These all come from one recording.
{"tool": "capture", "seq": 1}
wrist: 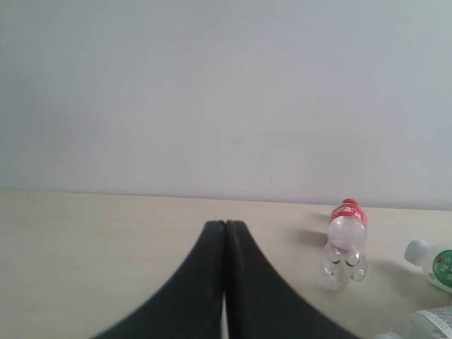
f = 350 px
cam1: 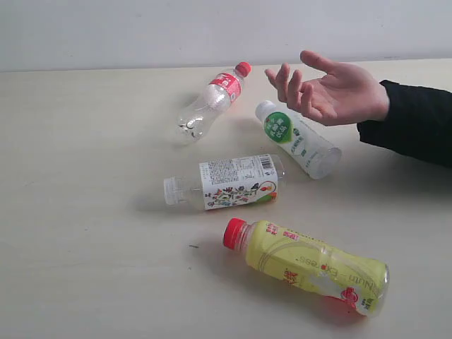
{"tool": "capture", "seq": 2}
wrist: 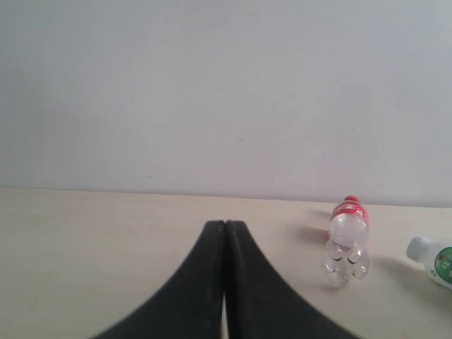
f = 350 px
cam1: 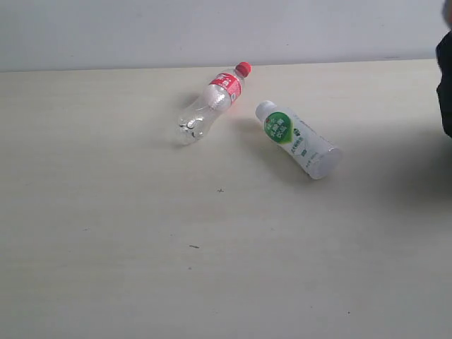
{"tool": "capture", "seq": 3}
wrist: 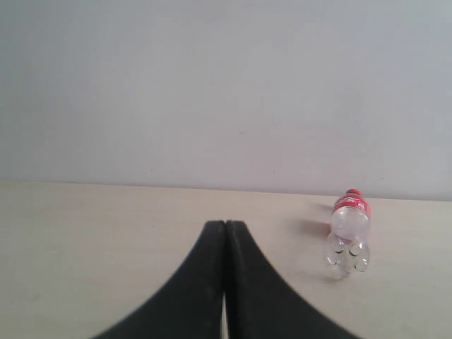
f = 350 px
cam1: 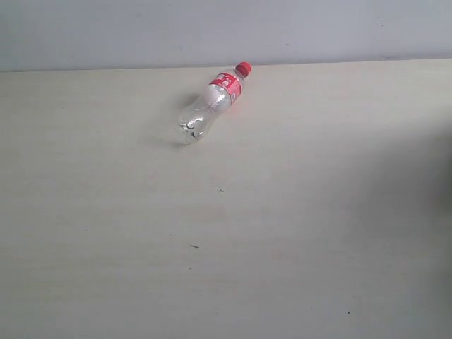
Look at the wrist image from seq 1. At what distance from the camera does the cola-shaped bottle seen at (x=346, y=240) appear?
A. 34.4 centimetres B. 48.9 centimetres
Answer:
B
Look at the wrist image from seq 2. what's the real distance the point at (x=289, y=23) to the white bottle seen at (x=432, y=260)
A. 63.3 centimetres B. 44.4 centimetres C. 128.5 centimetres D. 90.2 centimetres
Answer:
B
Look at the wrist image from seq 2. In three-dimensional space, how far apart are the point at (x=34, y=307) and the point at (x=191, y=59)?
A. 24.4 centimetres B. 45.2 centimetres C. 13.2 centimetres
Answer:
B
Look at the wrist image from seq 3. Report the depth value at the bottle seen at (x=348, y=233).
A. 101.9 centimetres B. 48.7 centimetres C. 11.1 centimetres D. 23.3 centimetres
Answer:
B
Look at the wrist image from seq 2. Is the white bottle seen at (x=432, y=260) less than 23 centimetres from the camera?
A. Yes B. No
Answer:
B
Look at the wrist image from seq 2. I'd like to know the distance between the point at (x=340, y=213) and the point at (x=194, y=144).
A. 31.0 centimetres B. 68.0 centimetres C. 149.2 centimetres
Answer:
A
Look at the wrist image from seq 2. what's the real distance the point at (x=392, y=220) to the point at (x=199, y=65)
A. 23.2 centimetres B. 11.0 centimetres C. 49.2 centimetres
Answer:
C
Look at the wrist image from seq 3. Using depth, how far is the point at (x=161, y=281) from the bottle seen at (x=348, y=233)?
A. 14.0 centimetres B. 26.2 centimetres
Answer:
B
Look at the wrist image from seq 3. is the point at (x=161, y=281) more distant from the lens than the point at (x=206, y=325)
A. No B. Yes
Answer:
B
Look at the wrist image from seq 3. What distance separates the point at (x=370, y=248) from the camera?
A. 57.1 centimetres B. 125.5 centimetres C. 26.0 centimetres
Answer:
A
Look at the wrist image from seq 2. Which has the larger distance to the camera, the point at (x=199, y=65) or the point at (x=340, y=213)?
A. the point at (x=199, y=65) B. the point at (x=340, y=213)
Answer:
A
